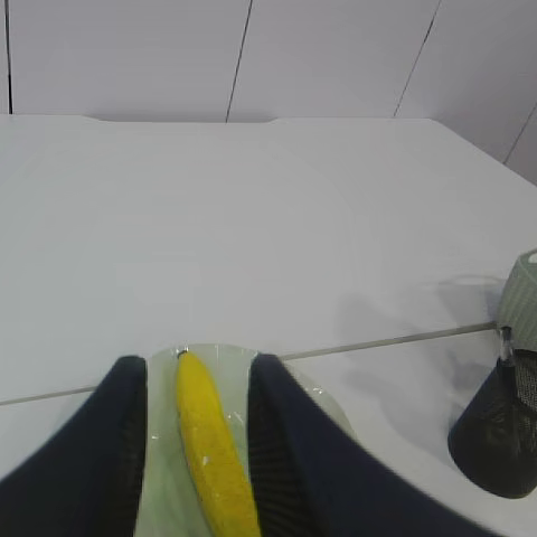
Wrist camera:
What forward distance along the tool axis separates the fingertips from the banana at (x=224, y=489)? Round it. Use a full sentence.
=> Moving straight along its axis, the tool tip reaches the level of the banana after 22 centimetres.
sideways and vertical correction to aim the gripper at the plate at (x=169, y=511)? Round it. Use a full sentence.
=> To face the plate head-on, the hand should translate 2 centimetres left and 27 centimetres down.
Lateral offset direction of the banana relative to the TCP: left or right? Use a full sentence.
=> With the gripper as reference, the banana sits to the right.
Work out whether, in its camera frame, the gripper shifts up or down to point straight at the banana. Use a full sentence.
=> In my own camera frame, to point at the banana I have to go down.
